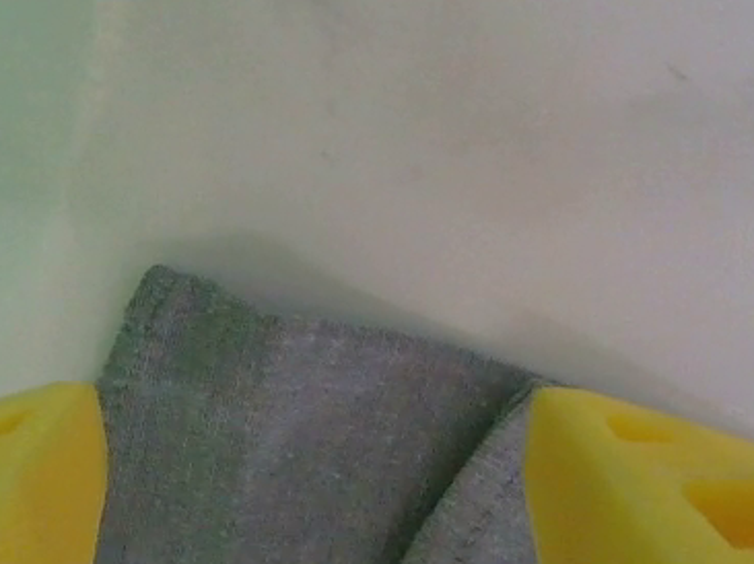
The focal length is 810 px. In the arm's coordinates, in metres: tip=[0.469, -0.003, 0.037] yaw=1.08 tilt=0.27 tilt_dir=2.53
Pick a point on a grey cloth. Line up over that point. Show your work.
Grey cloth: pixel (285, 449)
Spot straight below the gripper: (312, 352)
Error right in the picture ≈ -0.004 m
Error up in the picture ≈ -0.017 m
Picture right, in the arm's axes = (cos(yaw), sin(yaw)) = (cos(1.08), sin(1.08)) = (0.471, 0.882)
Picture up, in the arm's axes = (-sin(yaw), cos(yaw)) = (-0.882, 0.471)
Move = error right × picture right + error up × picture up = -0.004 × (0.471, 0.882) + (-0.017) × (-0.882, 0.471) = (0.013, -0.012) m
New position = tip + move = (0.469, -0.003) + (0.013, -0.012) = (0.482, -0.015) m
Distance to move = √(0.013² + (-0.012)²) = 0.018 m
Lined up to begin with (within 0.02 m)? 0.018 < 0.02, so yes
